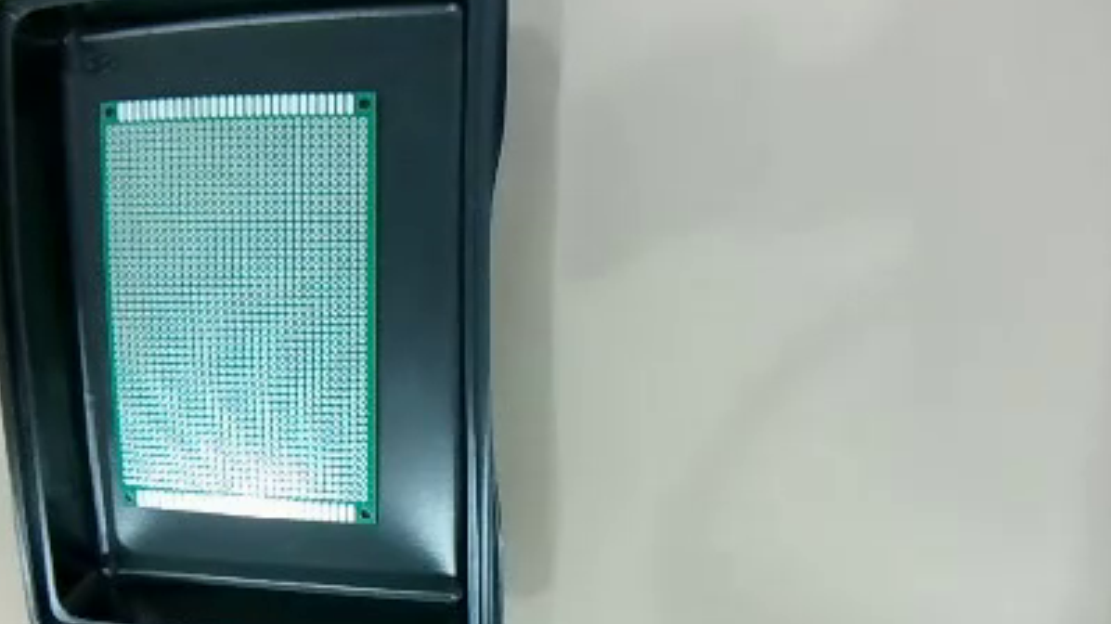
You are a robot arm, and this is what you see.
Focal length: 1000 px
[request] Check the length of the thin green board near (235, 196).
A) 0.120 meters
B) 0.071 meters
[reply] A
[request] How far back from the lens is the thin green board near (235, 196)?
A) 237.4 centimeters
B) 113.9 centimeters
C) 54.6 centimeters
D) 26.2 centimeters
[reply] D
